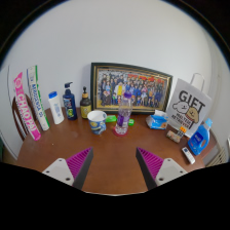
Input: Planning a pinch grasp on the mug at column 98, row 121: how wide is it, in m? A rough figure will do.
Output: 0.08 metres
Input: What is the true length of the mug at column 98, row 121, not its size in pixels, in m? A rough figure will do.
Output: 0.12 metres
